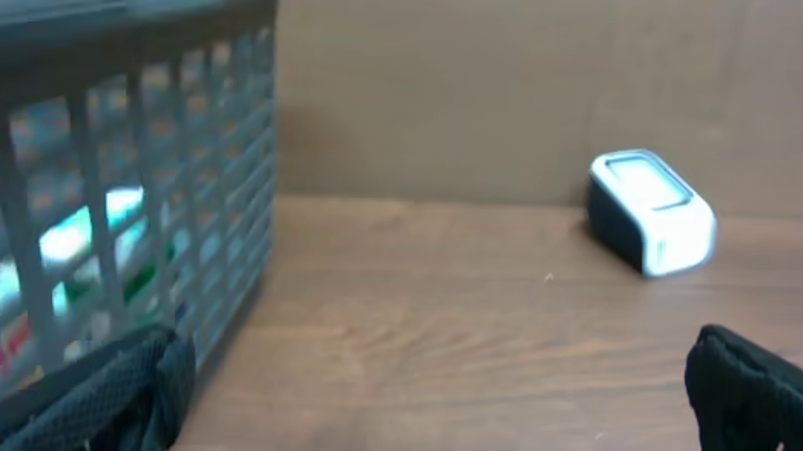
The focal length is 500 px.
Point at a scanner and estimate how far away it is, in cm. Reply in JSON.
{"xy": [651, 212], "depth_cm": 49.7}
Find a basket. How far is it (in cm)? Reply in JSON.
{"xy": [99, 161], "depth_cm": 21.1}
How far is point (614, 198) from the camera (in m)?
0.524
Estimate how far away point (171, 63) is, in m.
0.256
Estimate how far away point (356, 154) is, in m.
0.654
